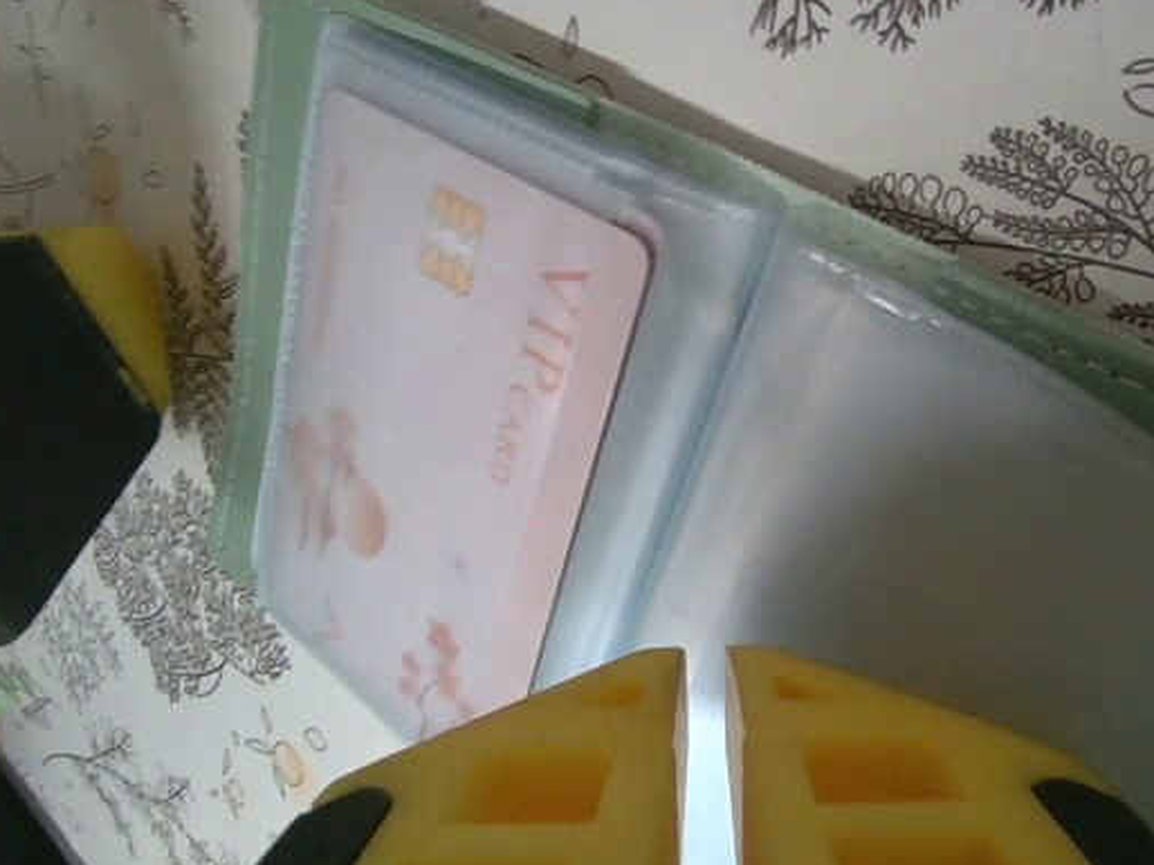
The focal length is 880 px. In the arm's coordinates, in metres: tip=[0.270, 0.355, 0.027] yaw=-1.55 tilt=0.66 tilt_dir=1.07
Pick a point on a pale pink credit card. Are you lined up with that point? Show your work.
Pale pink credit card: at (456, 441)
Going straight down, the gripper lands at: (748, 653)
Error right in the image ≈ -0.045 m
Error up in the image ≈ 0.021 m
Image right, in the arm's axes = (cos(yaw), sin(yaw)) = (cos(-1.55), sin(-1.55)) = (0.021, -1.000)
Image up, in the arm's axes = (-sin(yaw), cos(yaw)) = (1.000, 0.021)
Move = error right · image right + error up · image up = -0.045 · (0.021, -1.000) + 0.021 · (1.000, 0.021) = (0.020, 0.045) m
Target = tip + move = (0.270, 0.355) + (0.020, 0.045) = (0.290, 0.400) m
Distance to move = √(0.020² + 0.045²) = 0.049 m
Lined up (within 0.02 m)? 0.049 ≥ 0.02, so no
